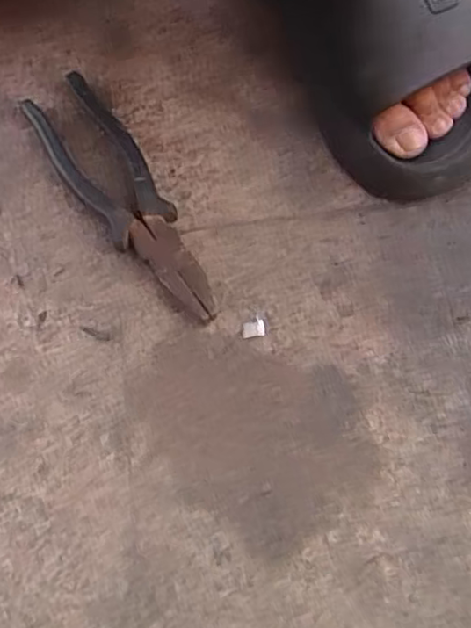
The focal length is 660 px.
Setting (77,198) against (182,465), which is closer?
(182,465)

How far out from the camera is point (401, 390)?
392mm

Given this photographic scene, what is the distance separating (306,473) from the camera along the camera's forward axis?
1.246 feet

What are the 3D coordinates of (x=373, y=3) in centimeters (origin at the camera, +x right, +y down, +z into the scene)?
(8.5, -19.2, 39.4)

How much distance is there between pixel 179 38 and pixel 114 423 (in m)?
0.28

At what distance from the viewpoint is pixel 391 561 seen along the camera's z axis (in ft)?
1.19

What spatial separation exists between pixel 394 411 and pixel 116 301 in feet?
0.59

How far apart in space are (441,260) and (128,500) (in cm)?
23.9

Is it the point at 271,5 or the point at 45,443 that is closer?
the point at 45,443

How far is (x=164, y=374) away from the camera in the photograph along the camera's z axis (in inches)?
15.73

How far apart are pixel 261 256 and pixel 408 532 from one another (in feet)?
0.60

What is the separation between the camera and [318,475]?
379mm

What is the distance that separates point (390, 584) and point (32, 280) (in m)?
0.28

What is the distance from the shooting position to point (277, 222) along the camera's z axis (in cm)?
42.4

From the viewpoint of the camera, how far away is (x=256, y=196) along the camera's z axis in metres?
0.43

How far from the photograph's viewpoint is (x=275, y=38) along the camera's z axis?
0.45 m

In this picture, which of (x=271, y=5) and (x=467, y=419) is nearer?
(x=467, y=419)

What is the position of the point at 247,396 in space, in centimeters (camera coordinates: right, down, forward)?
(0.7, 4.9, 39.4)

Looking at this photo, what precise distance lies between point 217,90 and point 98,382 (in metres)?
0.22

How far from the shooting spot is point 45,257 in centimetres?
42.1

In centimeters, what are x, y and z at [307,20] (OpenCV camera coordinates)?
(4.7, -19.1, 41.7)
